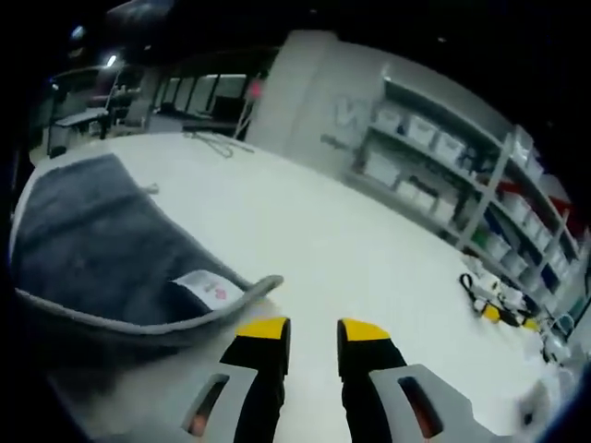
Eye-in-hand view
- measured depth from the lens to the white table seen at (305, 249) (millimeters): 319
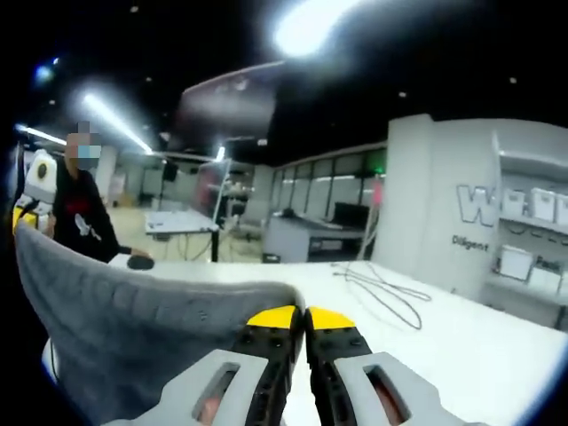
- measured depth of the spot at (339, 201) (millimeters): 4303
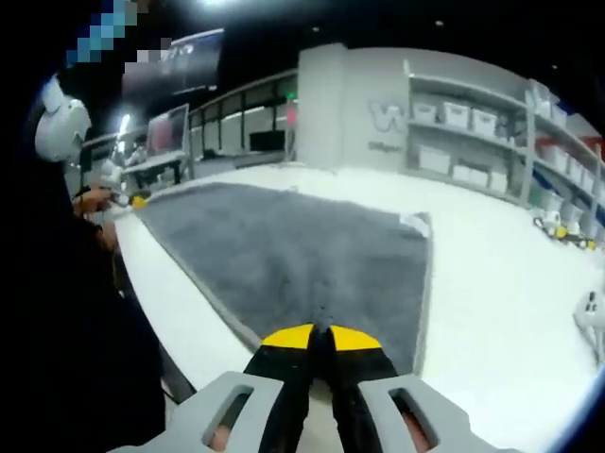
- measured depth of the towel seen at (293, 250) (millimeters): 236
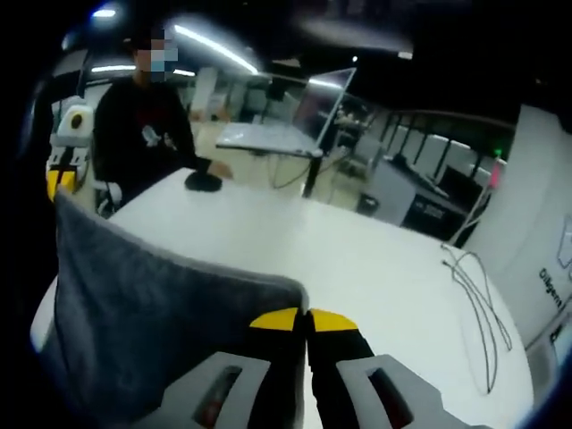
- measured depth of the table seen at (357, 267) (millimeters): 339
